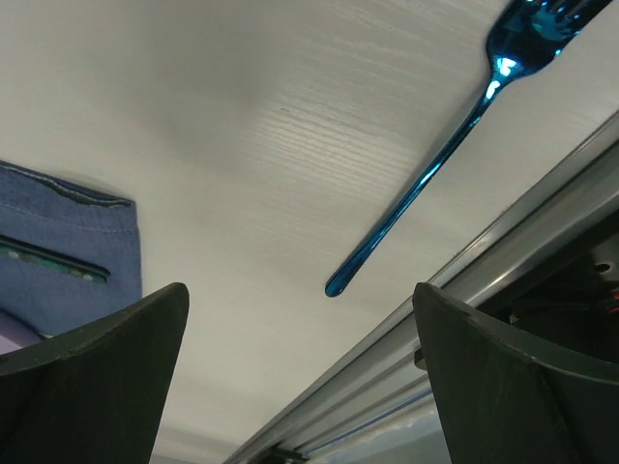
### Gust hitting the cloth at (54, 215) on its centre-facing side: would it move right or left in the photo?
Left

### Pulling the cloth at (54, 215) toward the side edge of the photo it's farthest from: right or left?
Right

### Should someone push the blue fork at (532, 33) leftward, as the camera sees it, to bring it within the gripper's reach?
Yes

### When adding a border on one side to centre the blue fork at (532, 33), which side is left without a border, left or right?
Left

